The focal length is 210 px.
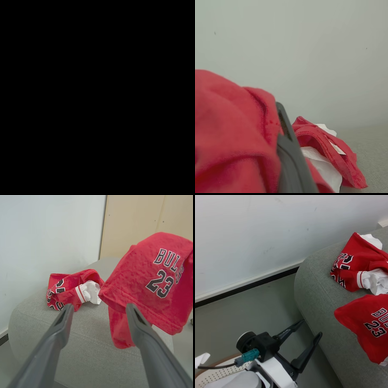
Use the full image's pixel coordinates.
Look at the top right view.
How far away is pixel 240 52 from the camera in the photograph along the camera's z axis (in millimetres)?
669

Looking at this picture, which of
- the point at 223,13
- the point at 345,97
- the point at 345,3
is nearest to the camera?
the point at 223,13

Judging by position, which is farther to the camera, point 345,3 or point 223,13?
point 345,3

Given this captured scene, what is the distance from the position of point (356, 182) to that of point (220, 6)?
581 millimetres

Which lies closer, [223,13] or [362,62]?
[223,13]

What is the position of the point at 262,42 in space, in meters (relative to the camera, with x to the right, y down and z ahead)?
(-0.098, -0.179, 0.682)

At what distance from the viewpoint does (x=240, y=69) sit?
0.685 metres

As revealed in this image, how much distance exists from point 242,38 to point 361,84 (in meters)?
0.493

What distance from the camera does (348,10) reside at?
74.0 centimetres

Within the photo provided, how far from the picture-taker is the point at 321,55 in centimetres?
76.1

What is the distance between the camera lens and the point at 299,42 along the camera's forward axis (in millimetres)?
722

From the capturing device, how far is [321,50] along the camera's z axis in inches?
29.69

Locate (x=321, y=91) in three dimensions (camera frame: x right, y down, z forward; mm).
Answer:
(108, -20, 807)

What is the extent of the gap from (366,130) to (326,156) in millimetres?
279

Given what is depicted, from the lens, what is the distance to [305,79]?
0.771m

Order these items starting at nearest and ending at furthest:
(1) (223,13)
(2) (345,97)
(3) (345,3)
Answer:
(1) (223,13) < (3) (345,3) < (2) (345,97)

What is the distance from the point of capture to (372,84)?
2.843 feet

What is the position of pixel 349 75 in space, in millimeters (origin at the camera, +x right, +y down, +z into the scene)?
(219, -81, 823)

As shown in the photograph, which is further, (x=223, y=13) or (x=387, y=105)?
(x=387, y=105)

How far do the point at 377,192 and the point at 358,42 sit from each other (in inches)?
22.74

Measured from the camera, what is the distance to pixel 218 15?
2.017 feet

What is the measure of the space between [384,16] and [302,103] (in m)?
0.436

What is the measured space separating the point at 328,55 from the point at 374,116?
351mm
